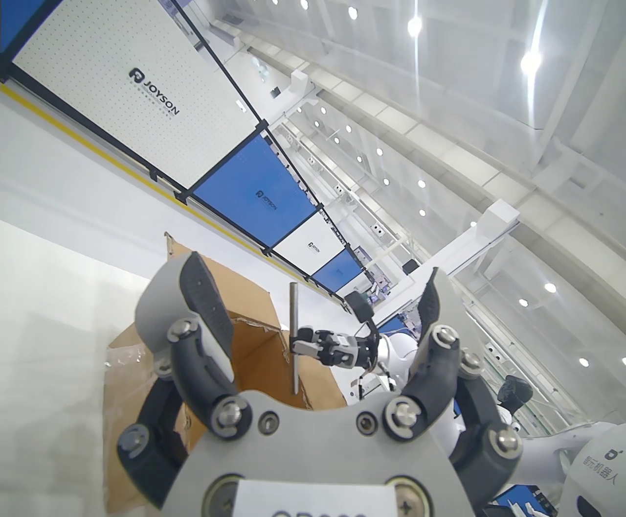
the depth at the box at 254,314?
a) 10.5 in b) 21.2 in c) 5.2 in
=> b
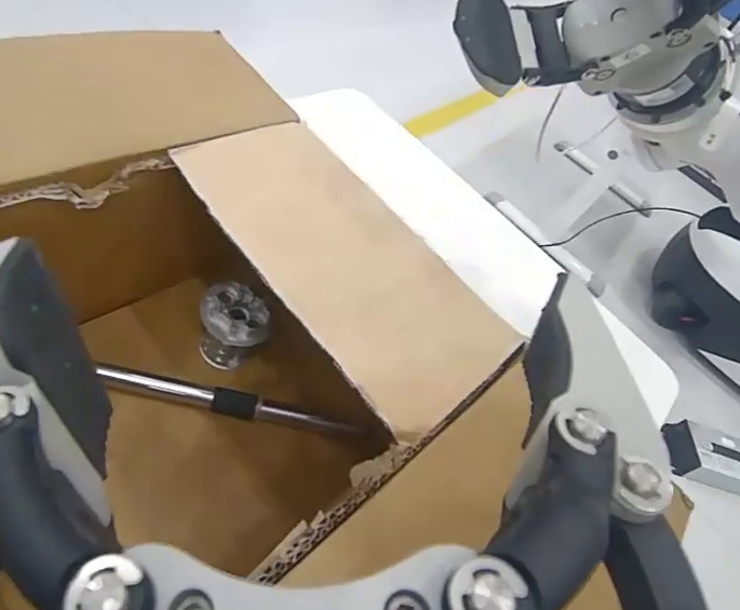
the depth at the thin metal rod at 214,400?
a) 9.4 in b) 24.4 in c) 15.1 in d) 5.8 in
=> c
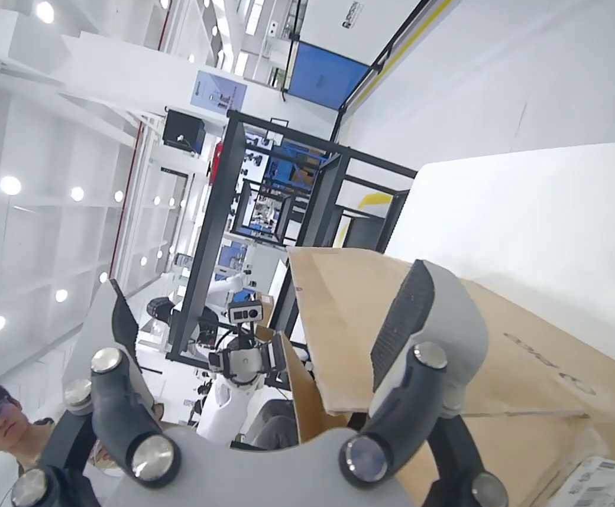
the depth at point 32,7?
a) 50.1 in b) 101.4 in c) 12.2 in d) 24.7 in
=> b
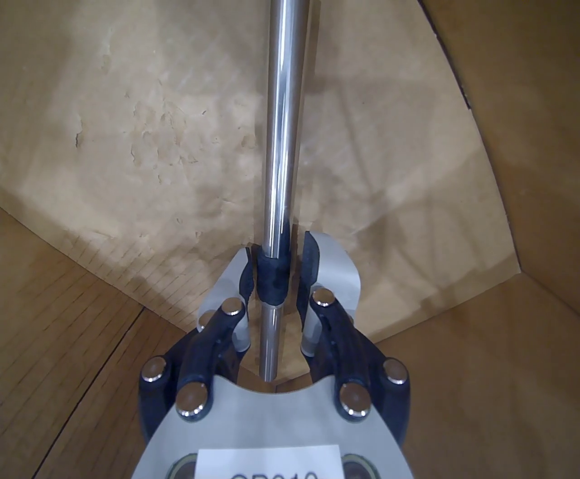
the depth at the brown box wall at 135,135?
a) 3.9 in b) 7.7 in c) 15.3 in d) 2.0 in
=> a
